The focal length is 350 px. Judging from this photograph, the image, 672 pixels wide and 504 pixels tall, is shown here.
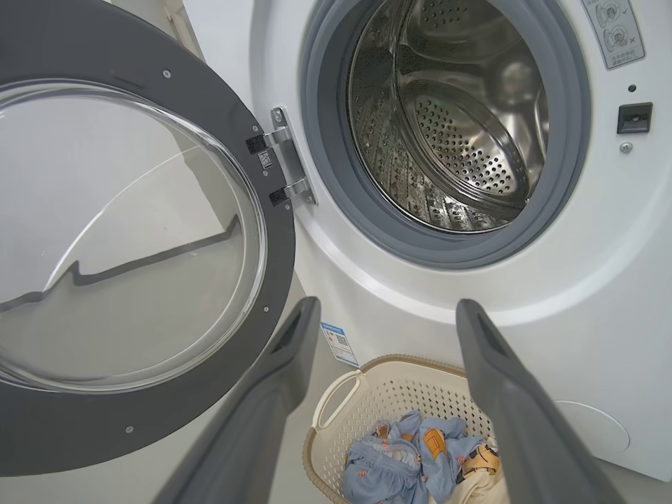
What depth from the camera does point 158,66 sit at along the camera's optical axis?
14.73 inches

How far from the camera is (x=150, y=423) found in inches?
15.98

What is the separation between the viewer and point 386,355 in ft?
1.779

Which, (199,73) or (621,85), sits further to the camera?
(199,73)

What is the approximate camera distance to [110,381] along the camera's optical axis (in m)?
0.383

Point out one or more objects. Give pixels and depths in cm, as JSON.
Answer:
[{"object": "small blue label sticker", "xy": [339, 343], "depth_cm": 68.5}]

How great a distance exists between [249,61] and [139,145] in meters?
0.164

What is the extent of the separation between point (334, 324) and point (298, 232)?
0.654 feet

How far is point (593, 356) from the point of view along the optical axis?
1.078 feet

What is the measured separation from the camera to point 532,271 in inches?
13.70

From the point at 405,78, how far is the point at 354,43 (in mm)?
257

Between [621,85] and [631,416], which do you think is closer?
[621,85]

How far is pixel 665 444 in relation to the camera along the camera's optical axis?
32.3cm

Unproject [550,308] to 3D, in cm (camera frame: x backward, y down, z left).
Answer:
(-33.9, 6.0, -22.7)

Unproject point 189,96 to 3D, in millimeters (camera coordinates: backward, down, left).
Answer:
(-406, -176, 165)

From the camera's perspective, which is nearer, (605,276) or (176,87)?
(605,276)

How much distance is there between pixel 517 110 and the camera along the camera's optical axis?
1.851ft

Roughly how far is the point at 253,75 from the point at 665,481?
712mm
